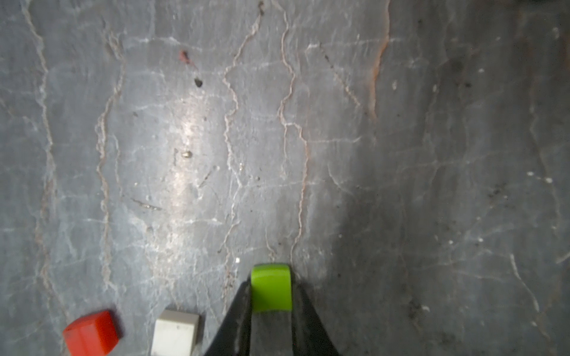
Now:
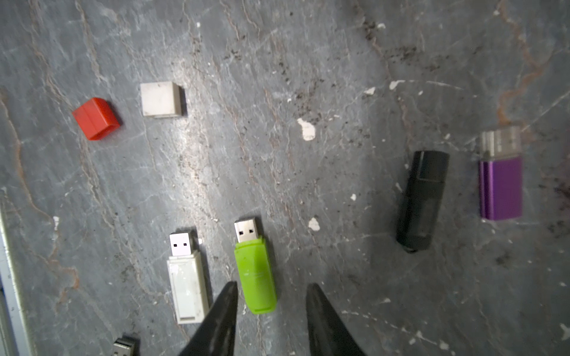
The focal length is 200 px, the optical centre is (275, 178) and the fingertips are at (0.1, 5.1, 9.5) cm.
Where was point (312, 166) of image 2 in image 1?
out of view
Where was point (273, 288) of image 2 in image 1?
out of view
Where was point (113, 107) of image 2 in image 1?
[115, 318]
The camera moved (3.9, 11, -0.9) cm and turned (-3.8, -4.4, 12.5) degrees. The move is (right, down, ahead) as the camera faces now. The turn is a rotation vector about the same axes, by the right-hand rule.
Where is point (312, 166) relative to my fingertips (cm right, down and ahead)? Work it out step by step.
Same point in image 1: out of view, so can't triangulate
Depth ≈ 11.6 cm
Right of the camera = (x - centre x) * depth / focal length = (312 - 275) * 11.6 / 200 = 2.1 cm
Down from the camera = (y - centre y) * depth / focal length = (166 - 178) * 11.6 / 200 = -0.7 cm
From the fingertips = (right, down, depth) - fingertips = (2.1, -0.7, 11.6) - (0.1, 5.1, 9.5) = (2.0, -5.8, 2.1) cm
Is that point where the fingertips would close? no
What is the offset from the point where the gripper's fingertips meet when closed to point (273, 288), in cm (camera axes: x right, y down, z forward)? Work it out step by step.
Same point in image 1: out of view, so can't triangulate
Depth ≈ 12.1 cm
Right of the camera ≈ -0.1 cm
Down from the camera ≈ 6.2 cm
From the fingertips = (right, down, depth) - fingertips = (-0.1, 6.2, 12.1) - (0.1, 5.1, 9.5) = (-0.2, 1.1, 2.6) cm
Is that point where the fingertips would close? no
